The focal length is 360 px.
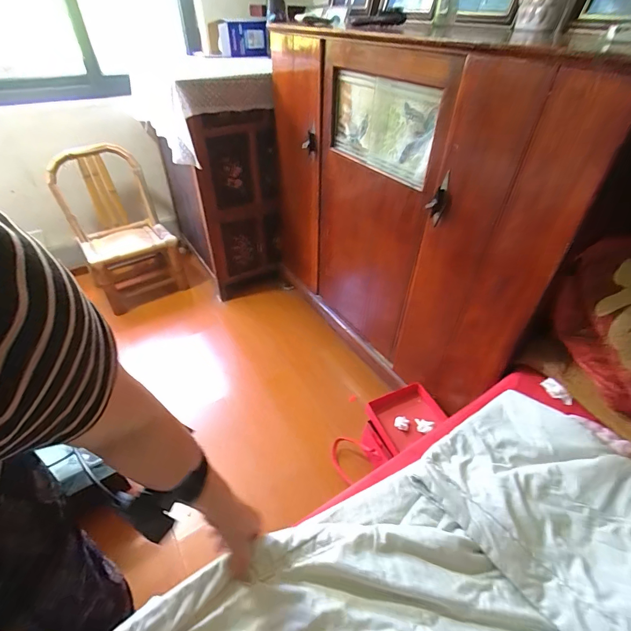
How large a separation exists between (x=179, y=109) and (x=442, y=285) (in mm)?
1078

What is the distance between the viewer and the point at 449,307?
1.062 metres

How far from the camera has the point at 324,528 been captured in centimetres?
58.2

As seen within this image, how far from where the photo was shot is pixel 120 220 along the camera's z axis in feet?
6.022

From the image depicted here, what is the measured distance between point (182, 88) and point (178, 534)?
4.638 ft

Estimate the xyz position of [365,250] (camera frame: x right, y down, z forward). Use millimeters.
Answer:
(191, -247, 1364)

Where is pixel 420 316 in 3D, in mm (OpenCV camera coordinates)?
(346, 3, 1178)

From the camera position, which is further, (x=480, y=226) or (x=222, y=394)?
(x=222, y=394)

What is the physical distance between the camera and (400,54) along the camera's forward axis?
0.853m

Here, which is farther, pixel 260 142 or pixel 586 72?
pixel 260 142

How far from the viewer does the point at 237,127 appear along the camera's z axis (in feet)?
4.511

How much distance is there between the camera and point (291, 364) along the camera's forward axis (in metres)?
1.636

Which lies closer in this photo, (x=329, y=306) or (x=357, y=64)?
(x=357, y=64)

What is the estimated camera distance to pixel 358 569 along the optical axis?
53.4 cm

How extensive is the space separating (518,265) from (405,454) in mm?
514

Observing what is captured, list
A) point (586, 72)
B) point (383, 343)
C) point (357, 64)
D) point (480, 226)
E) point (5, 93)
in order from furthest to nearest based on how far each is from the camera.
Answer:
point (5, 93), point (383, 343), point (357, 64), point (480, 226), point (586, 72)

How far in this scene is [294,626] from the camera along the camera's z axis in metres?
0.486

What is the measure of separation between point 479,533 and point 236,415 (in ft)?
3.370

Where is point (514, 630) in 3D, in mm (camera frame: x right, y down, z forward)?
(282, 446, 507)

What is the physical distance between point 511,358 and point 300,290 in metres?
1.055

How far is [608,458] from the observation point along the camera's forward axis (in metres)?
0.625

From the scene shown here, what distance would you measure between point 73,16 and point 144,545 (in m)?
2.182

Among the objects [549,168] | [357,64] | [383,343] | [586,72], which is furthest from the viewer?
[383,343]
